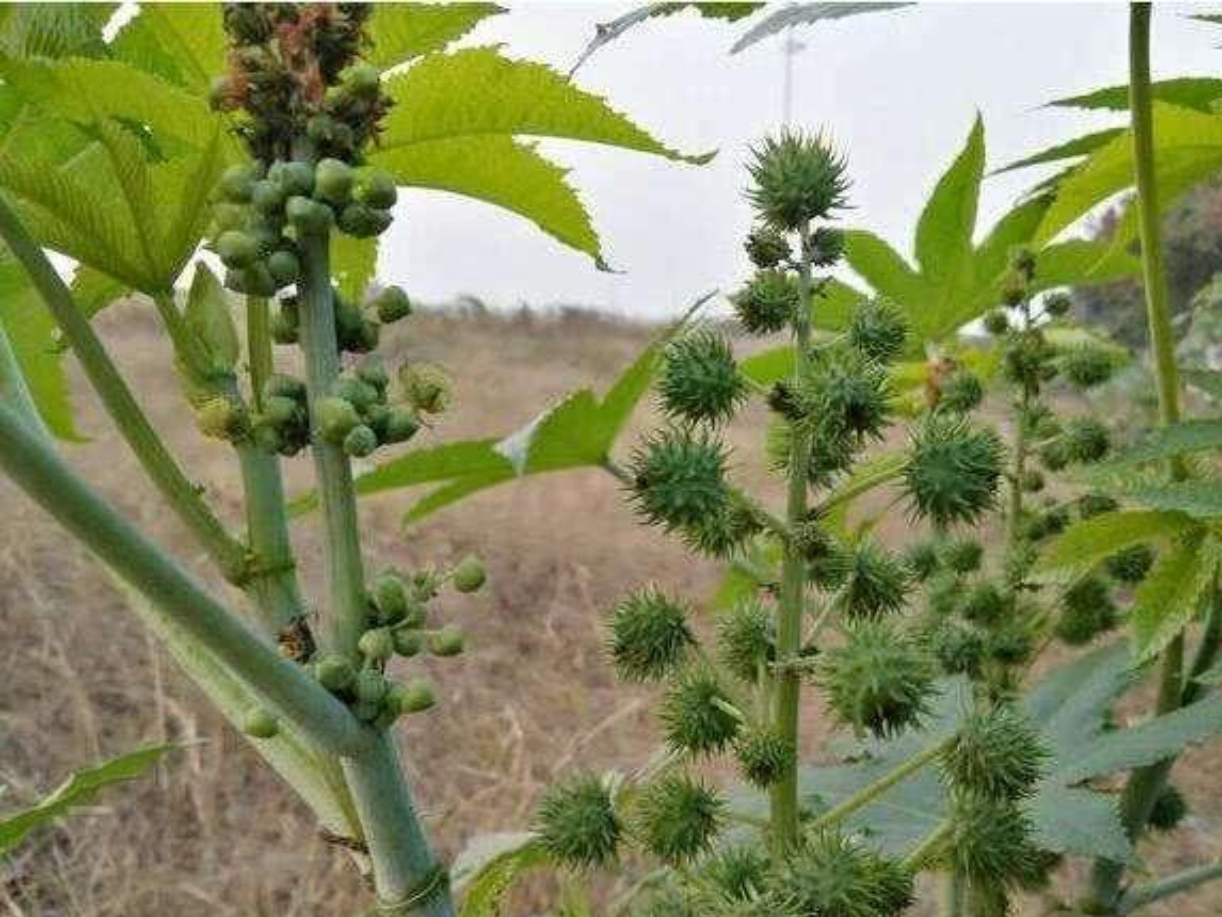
true width of the spiky seed pod at x=879, y=679 (cm) ... 2.6
estimated depth of the palmate leaf at x=960, y=261 (cm) ... 84.2
the thick green stem at x=344, y=625 distance to camera (cm) ... 54.2
the spiky seed pod at x=879, y=679 depth estimate (cm) ... 54.5
